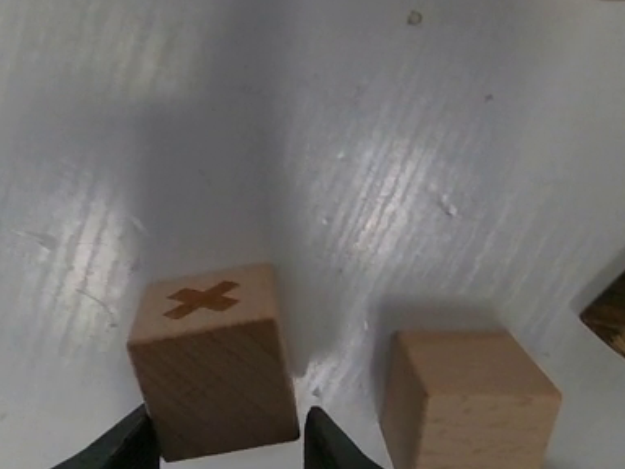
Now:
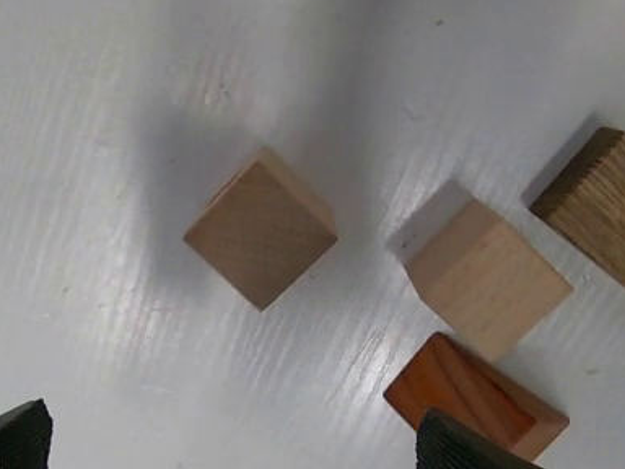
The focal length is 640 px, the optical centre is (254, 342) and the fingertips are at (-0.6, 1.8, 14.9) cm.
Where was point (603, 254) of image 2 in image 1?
out of view
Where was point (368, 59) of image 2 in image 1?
[397, 139]
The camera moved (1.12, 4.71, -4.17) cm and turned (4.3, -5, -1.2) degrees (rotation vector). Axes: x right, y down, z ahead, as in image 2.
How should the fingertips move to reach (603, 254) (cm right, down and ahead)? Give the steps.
In image 1: out of view, so can't triangulate
Depth by eye: about 18.0 cm
Right of the camera = (x - centre x) * depth / focal length = (603 - 254) * 18.0 / 640 = 9.8 cm
Down from the camera = (y - centre y) * depth / focal length = (254 - 342) * 18.0 / 640 = -2.5 cm
Offset = (right, down, depth) - fingertips = (9.8, -2.5, 18.0) - (-0.6, 1.8, 14.9) = (10.4, -4.3, 3.1) cm
Between the fingers? no
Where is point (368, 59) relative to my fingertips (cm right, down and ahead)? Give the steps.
In image 1: (397, 139)
Lens distortion: small
Corrected for the turn = (397, 139) rotated by (-4.3, 5, 1.2) degrees = (457, 190)
Parallax in y = 190 - 59 = 131 px
Pixels from centre = 190 - 342 = -152 px
Depth = (focal length * move down - pixels from centre * move ahead) / parallax = (640 * 4.71 - (-152) * (-4.17)) / 131 = (3014.4 - 633.84) / 131 = 2380.56 / 131 = 18.2 cm
Right of the camera = (x - centre x) * depth / focal length = (368 - 254) * 18.2 / 640 = 3.2 cm
Down from the camera = (y - centre y) * depth / focal length = (59 - 342) * 18.2 / 640 = -8.0 cm
Offset = (right, down, depth) - fingertips = (3.2, -8.0, 18.2) - (-0.6, 1.8, 14.9) = (3.8, -9.8, 3.3) cm
Between the fingers? no
